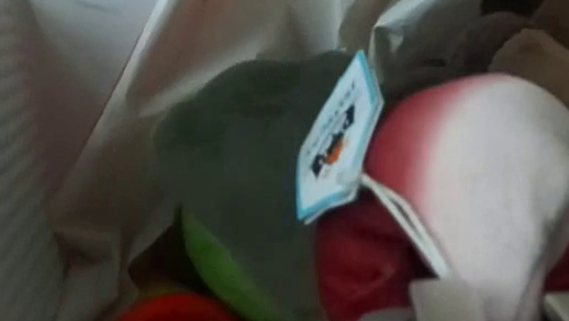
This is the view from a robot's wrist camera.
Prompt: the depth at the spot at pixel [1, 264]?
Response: 22.7cm

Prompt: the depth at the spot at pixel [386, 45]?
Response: 26.1cm

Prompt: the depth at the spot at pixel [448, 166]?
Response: 15.0cm

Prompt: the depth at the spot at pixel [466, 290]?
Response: 13.2cm

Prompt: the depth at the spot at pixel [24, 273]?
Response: 24.3cm

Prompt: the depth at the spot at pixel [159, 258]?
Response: 28.6cm

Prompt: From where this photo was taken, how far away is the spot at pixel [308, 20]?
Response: 28.1cm

